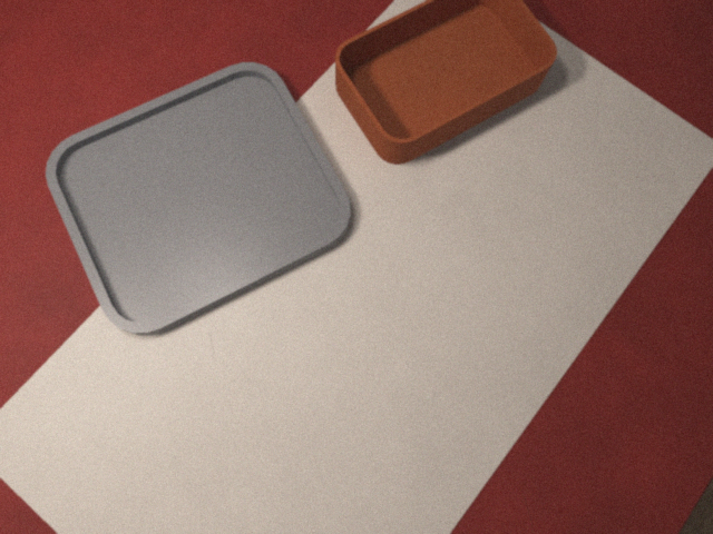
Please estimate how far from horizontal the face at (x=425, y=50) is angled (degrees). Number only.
0
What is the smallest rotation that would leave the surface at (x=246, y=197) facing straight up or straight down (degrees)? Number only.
0
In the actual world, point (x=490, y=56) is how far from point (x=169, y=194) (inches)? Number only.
10.9
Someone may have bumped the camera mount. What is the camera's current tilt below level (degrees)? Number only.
75
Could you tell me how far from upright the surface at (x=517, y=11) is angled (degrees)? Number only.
1
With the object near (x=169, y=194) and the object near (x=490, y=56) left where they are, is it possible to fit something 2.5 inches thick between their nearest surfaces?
no
